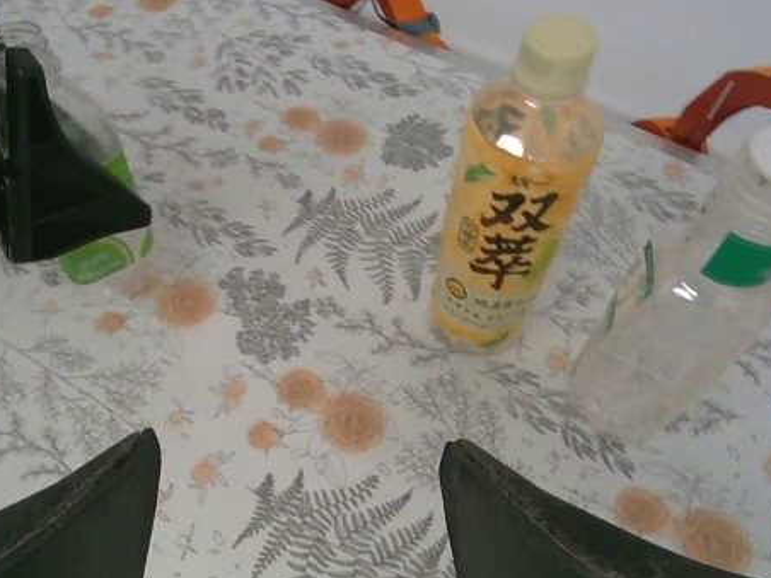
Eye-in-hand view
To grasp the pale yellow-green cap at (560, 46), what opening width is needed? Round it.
Around 3 cm.
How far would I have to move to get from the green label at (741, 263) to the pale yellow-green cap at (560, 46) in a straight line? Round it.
Around 12 cm.
